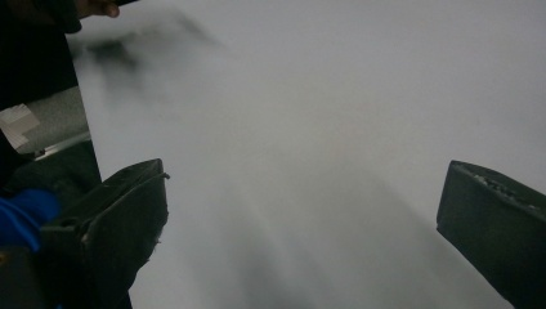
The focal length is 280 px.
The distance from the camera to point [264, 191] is 0.19 metres.
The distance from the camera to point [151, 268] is 0.16 metres.
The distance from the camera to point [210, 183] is 0.20 metres.
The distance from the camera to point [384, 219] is 0.17 metres.
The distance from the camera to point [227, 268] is 0.16 metres.
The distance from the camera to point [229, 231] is 0.17 metres.
